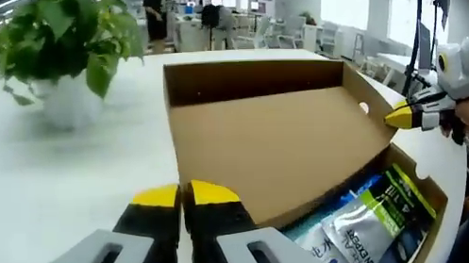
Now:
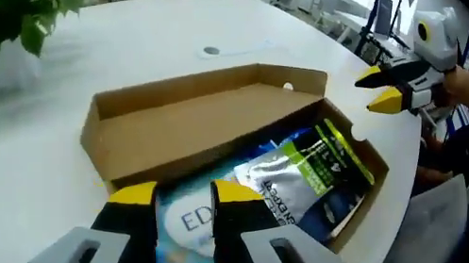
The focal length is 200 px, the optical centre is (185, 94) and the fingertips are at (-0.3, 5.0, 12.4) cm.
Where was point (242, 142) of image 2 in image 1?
[327, 197]
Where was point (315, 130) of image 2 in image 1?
[386, 176]
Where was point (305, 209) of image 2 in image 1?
[383, 252]
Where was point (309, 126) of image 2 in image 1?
[381, 173]
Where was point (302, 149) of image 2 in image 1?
[377, 196]
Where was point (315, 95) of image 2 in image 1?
[383, 138]
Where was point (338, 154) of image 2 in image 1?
[406, 195]
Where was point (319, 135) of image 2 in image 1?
[389, 180]
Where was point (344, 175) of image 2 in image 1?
[413, 215]
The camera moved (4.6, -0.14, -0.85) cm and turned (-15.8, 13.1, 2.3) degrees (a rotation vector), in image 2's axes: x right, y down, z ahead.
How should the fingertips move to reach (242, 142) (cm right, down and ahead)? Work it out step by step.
In image 1: (327, 197)
Lens distortion: too large to triangulate
Depth by eye ≈ 19.3 cm
Right of the camera ≈ 5.8 cm
Down from the camera ≈ 4.9 cm
From the fingertips = (right, down, depth) - fingertips = (5.8, 4.9, 19.3) - (-0.3, 5.0, 12.4) = (6.1, -0.1, 6.9) cm
Between the fingers? no
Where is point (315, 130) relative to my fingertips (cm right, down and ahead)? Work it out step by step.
In image 1: (386, 176)
Lens distortion: too large to triangulate
Depth by eye ≈ 21.4 cm
Right of the camera ≈ 16.7 cm
Down from the camera ≈ 4.6 cm
From the fingertips = (right, down, depth) - fingertips = (16.7, 4.6, 21.4) - (-0.3, 5.0, 12.4) = (17.0, -0.4, 9.0) cm
Between the fingers? no
